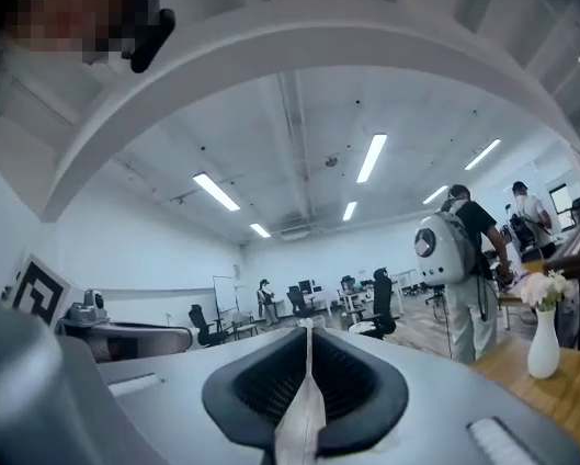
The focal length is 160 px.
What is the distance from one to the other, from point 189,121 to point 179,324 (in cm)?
363.1

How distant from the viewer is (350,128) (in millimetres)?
2751

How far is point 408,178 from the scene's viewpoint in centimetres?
453.0

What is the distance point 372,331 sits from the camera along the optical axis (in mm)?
1567

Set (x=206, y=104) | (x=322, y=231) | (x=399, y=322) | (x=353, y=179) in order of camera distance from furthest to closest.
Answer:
(x=322, y=231), (x=353, y=179), (x=399, y=322), (x=206, y=104)

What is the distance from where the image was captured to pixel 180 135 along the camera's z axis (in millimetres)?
2160

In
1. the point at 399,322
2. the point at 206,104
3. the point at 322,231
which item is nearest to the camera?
the point at 206,104

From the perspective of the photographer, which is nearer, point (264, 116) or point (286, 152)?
point (264, 116)

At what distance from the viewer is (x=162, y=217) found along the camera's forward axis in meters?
3.236

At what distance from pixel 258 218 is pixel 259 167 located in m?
2.340

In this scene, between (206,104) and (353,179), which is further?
(353,179)

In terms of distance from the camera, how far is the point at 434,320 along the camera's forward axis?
194.9cm

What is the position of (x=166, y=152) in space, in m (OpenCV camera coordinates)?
(-2.069, -1.329, 2.353)

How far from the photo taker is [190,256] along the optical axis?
12.573 feet

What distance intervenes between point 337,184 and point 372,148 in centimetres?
237.3

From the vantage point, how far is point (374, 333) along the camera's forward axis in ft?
5.113

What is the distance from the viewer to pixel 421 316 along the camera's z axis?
235.1 centimetres

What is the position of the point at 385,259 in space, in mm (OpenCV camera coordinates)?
(3327, 918, 5186)

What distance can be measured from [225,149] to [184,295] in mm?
3123

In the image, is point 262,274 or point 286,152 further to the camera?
point 262,274

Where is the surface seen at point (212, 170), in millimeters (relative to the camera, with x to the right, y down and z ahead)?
(-1512, -1200, 3041)

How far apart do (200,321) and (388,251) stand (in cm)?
593.8

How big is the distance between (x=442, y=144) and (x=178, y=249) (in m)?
7.000
